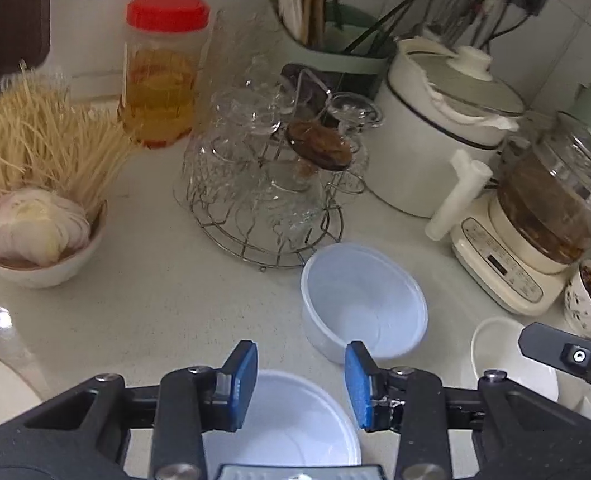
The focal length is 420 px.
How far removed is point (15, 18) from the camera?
302mm

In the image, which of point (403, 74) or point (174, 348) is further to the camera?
point (403, 74)

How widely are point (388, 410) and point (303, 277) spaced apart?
9.93 inches

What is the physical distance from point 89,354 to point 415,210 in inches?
16.26

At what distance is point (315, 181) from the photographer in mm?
352

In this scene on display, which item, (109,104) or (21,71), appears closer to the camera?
(21,71)

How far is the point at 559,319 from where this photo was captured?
19.63 inches

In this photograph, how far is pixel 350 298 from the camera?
0.405 metres

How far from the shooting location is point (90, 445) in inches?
2.48

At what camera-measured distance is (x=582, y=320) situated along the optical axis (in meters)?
0.462

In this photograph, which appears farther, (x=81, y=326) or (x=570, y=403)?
(x=570, y=403)

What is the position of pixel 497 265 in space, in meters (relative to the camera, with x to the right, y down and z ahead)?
(0.245, 0.030, 0.467)

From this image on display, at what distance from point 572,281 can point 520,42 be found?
0.589m

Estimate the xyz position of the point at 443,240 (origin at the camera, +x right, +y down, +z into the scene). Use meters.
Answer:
(0.194, 0.000, 0.524)

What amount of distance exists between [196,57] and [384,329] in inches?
13.91

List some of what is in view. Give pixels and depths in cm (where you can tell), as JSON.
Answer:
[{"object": "red-lidded jar", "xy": [163, 71], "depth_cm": 42.2}, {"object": "white ceramic bowl", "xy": [510, 361]}]

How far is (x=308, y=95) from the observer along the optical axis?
0.409 metres

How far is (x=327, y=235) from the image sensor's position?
45.6cm
